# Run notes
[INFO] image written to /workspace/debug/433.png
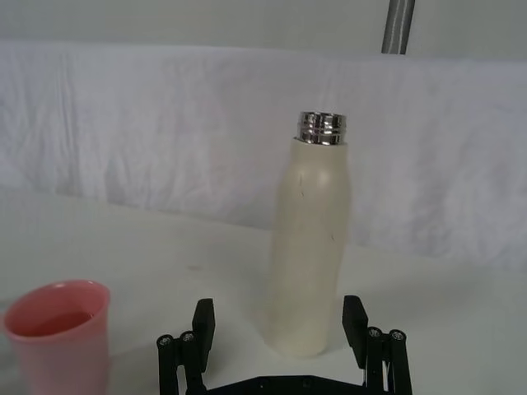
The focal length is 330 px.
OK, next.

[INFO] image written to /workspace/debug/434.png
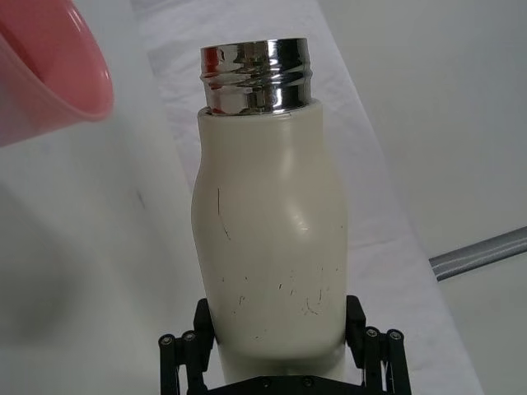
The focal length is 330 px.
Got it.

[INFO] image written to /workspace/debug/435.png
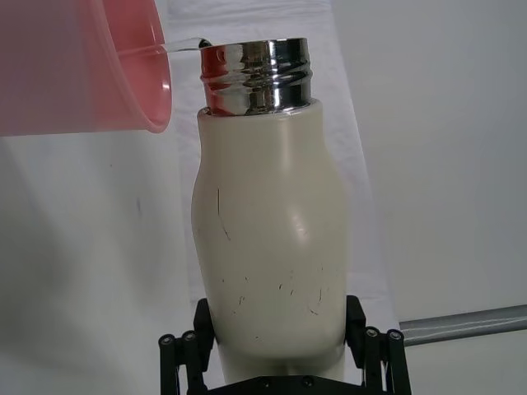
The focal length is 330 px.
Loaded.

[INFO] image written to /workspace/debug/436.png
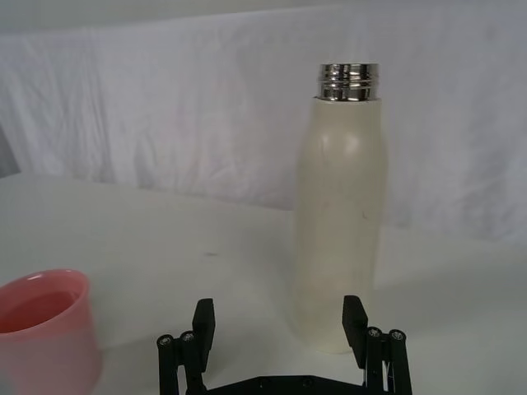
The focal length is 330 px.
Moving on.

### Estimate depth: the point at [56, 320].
~20.0 centimetres

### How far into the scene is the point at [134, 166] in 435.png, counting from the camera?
~31.6 centimetres

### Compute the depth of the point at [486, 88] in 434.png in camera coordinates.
~62.9 centimetres

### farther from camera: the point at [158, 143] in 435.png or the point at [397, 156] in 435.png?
The point at [397, 156] in 435.png

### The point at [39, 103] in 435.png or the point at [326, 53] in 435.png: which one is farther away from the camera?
The point at [326, 53] in 435.png

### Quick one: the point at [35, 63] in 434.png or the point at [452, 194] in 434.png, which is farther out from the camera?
The point at [452, 194] in 434.png

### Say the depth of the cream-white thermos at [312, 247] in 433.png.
~27.2 centimetres

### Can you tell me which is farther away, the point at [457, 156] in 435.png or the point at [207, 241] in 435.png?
The point at [457, 156] in 435.png

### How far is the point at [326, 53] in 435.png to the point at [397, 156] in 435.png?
~24.8 centimetres

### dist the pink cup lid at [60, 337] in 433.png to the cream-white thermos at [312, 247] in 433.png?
~19.0 centimetres

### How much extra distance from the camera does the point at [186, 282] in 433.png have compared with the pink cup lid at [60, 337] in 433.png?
~21.2 centimetres

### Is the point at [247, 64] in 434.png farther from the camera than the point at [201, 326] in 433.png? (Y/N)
N

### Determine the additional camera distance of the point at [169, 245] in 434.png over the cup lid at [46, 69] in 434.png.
~21.1 centimetres

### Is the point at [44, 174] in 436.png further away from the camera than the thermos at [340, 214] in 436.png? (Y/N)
Y

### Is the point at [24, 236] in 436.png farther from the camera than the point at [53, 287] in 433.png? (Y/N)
Y

